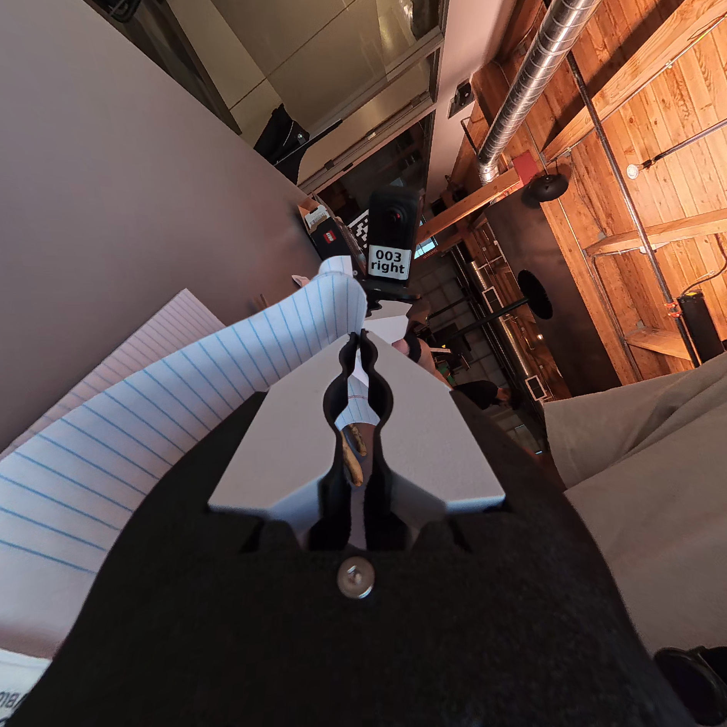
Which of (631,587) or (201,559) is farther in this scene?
(631,587)

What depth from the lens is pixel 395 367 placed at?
0.106m

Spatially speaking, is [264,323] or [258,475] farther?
[264,323]

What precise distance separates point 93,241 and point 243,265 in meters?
0.148

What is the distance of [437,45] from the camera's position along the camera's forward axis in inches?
112.21

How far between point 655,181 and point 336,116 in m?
3.036

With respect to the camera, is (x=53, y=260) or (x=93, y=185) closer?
(x=53, y=260)

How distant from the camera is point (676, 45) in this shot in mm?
1949

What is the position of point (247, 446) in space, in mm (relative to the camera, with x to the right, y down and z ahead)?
(-29, 21, 77)

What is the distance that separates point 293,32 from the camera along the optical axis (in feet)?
7.284

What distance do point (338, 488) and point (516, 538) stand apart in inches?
1.62

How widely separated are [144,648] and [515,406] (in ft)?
11.121

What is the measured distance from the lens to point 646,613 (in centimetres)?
22.4

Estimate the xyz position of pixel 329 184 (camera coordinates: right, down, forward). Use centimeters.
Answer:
(-44.7, -233.1, 399.8)

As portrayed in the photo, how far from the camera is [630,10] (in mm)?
2293

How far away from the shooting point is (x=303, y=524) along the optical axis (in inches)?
2.76

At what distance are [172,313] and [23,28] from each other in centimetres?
20.2

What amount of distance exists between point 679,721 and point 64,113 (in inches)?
13.16

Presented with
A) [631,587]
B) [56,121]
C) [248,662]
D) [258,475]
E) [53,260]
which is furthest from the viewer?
[631,587]

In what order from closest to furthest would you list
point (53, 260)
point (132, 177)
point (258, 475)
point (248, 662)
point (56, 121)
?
point (248, 662) → point (258, 475) → point (53, 260) → point (56, 121) → point (132, 177)

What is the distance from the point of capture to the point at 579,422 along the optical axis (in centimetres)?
40.5

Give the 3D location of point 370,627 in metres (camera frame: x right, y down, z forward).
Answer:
(0.001, 0.038, 0.044)

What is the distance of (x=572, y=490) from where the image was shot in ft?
1.141
